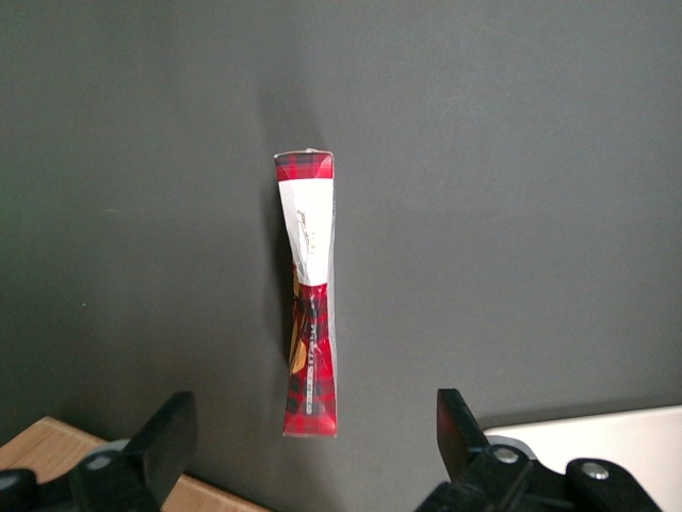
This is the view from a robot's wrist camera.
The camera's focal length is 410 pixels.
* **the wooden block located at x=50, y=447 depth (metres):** 0.37
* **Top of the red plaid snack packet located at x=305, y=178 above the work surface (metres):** 0.11
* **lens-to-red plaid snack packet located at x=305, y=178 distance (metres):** 0.28
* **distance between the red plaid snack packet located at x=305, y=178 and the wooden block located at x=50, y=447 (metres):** 0.34
